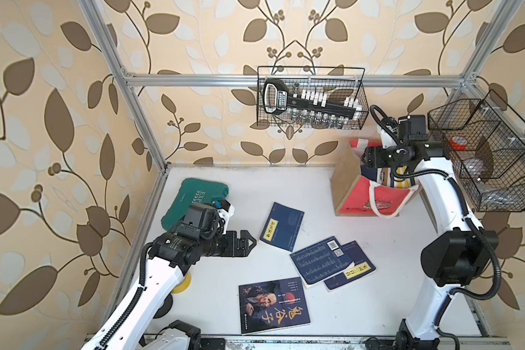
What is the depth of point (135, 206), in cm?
104.9
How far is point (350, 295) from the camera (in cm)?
87.0
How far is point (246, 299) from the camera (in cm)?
83.8
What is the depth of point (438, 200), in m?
0.548
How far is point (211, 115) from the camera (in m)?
1.063
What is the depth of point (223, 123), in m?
1.082
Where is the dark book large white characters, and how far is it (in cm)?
(263, 306), 82.2 cm
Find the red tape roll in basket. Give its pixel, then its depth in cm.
(459, 143), 81.6 cm
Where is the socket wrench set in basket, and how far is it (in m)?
(280, 97), 0.862 m
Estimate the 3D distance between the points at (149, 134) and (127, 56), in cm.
30.5
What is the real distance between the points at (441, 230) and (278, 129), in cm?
73.8
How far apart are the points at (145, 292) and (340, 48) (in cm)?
87.2
